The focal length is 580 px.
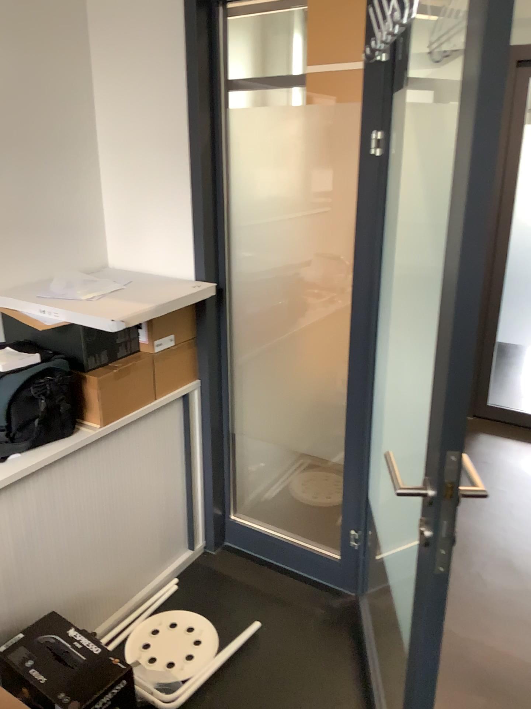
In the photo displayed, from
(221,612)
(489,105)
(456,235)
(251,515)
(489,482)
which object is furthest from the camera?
(489,482)

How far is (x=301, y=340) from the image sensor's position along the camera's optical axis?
2.12 meters

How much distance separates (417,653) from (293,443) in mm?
1151

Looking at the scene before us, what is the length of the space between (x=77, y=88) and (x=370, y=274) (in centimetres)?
125

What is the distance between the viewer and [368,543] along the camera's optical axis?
6.79 feet

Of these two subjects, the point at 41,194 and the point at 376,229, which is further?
the point at 41,194

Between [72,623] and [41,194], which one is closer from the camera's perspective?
[72,623]

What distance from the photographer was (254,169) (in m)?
2.04

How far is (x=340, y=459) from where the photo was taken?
2.19 meters

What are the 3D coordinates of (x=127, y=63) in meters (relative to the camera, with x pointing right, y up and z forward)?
(-0.49, 1.00, 2.06)

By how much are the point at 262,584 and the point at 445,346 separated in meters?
1.64

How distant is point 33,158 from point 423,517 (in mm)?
1696

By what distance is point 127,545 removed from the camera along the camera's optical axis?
210 cm

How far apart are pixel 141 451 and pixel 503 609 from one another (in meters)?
1.45

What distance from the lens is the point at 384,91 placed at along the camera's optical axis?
1.66m

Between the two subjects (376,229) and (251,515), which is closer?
(376,229)

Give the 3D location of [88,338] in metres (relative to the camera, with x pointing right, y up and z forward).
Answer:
(-0.56, 0.03, 1.85)

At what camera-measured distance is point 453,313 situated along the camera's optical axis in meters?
0.93

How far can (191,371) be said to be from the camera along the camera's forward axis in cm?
221

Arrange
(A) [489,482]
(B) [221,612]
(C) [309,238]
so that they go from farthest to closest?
(A) [489,482], (B) [221,612], (C) [309,238]

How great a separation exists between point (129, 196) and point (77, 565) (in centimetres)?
132

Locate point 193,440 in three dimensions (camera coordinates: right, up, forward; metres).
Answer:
(-0.28, -0.37, 2.30)

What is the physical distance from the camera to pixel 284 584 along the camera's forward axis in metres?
2.27
